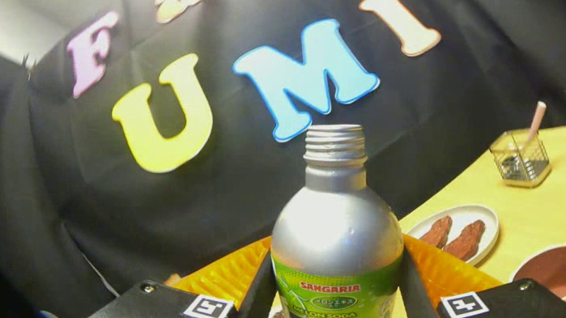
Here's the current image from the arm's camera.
Prompt: Depth to pixel (221, 241), please.
A) 64.6 centimetres
B) 95.9 centimetres
Response: A

Prompt: How far does the bottle at pixel (337, 259) lie from the point of view of this shot?
A) 20.7 centimetres
B) 9.8 centimetres
Response: B

Prompt: Report the point-to-point distance between the white oval plate at pixel (486, 218) and the bottle at pixel (337, 259).
A) 26.4 centimetres
B) 38.8 centimetres
Response: B

Prompt: Relative to the camera, is pixel (498, 286) nearer than the white oval plate at pixel (486, 218)?
A) Yes
B) No
Response: A

Prompt: Please tell me the depth of pixel (423, 156) as seen from the camera.
A) 109.1 centimetres
B) 63.3 centimetres
Response: B

Prompt: Where along the depth axis is pixel (332, 166), counting from the camera?
A) 16.8 centimetres
B) 25.7 centimetres
C) 11.0 centimetres
Response: C

Prompt: Give me the range from the camera to pixel (353, 192).
A) 11.2 centimetres
B) 19.0 centimetres
C) 6.6 centimetres
D) 32.2 centimetres
Response: A

